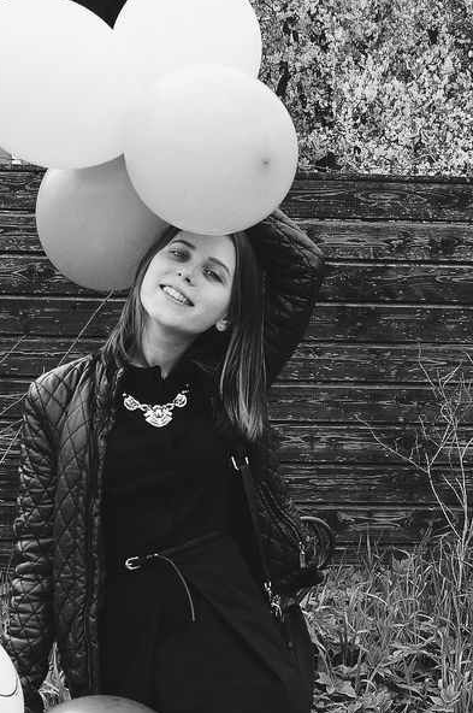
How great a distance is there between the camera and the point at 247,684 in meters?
1.95

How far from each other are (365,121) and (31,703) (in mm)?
9830

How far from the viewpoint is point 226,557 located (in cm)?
204

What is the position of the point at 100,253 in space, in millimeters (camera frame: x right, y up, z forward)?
(-236, 178, 2041)

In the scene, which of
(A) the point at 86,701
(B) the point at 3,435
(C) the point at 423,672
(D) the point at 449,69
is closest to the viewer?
(A) the point at 86,701

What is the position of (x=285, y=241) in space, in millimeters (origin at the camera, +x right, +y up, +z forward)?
(92, 211, 2148)

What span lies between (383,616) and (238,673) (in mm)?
2033

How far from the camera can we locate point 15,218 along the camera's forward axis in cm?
452

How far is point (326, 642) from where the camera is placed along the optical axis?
374cm

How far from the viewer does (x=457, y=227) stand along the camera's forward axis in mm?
4573

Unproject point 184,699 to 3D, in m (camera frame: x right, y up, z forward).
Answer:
(-0.09, -0.58, 1.93)

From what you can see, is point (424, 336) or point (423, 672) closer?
point (423, 672)

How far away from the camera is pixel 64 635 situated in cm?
198

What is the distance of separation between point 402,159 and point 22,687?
31.5ft

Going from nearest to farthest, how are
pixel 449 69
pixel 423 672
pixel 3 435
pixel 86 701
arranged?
pixel 86 701, pixel 423 672, pixel 3 435, pixel 449 69

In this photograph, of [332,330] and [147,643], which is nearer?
[147,643]

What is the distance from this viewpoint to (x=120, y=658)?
1989 mm

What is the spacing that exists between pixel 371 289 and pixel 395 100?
6.96m

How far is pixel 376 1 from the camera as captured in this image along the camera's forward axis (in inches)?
457

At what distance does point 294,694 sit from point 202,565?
28 cm

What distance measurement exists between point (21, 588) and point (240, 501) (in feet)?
1.37

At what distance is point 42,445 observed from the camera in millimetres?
2009
